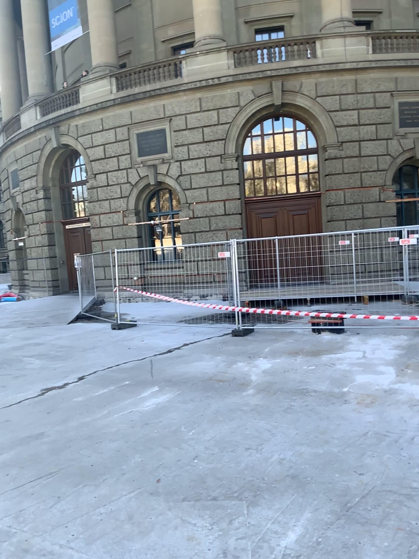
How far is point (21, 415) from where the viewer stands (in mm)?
4930

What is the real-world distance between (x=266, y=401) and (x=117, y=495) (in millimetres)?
2217

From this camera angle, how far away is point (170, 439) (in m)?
4.07

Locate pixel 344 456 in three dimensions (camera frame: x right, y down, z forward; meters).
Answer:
(1.05, 1.40, 3.55)

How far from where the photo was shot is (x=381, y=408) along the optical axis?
4559 mm

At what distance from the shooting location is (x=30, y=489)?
3.27 meters

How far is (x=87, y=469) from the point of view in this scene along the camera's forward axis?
139 inches

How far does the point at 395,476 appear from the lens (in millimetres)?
3209

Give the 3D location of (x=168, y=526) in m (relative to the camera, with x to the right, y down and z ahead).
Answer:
(-0.24, 1.49, 2.73)

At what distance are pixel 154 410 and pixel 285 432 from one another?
146cm

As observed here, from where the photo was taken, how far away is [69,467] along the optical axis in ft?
11.8

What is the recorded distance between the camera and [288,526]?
8.81 feet

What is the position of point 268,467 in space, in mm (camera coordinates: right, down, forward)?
(444, 1436, 3426)

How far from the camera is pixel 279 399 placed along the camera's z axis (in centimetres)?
500
